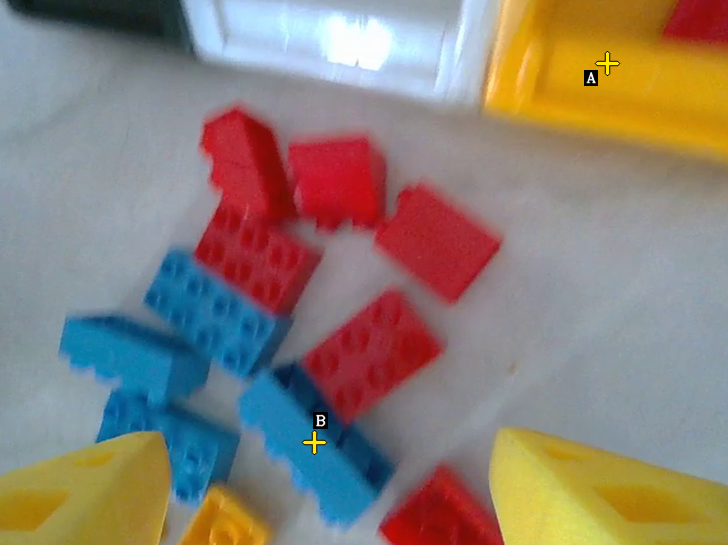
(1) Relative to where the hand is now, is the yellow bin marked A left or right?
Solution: right
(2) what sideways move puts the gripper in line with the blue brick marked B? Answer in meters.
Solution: 0.004 meters to the left
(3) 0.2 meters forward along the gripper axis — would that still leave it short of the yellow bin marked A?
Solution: no
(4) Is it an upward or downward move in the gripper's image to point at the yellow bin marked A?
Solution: up
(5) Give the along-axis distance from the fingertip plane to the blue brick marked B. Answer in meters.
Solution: about 0.070 meters
